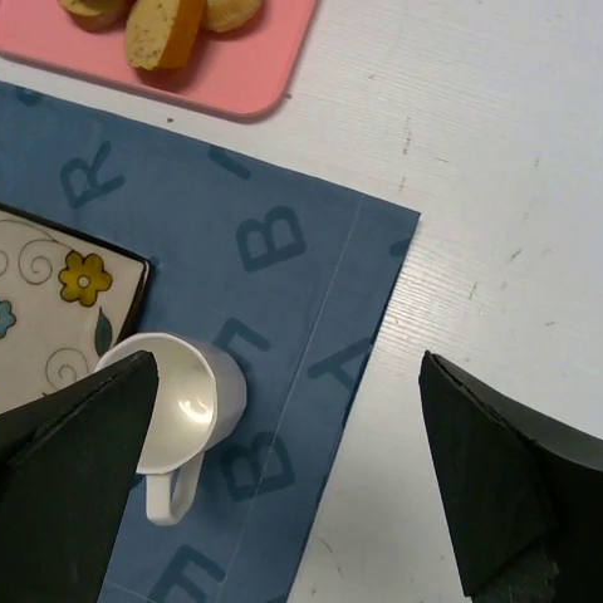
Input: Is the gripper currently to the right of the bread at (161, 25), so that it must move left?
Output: yep
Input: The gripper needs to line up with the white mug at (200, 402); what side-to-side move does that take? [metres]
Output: 0.072 m left.
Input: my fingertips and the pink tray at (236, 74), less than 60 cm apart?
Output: yep
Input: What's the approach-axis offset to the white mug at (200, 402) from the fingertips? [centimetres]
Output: Around 9.0 cm forward.
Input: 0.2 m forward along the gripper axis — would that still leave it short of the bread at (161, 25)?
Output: yep
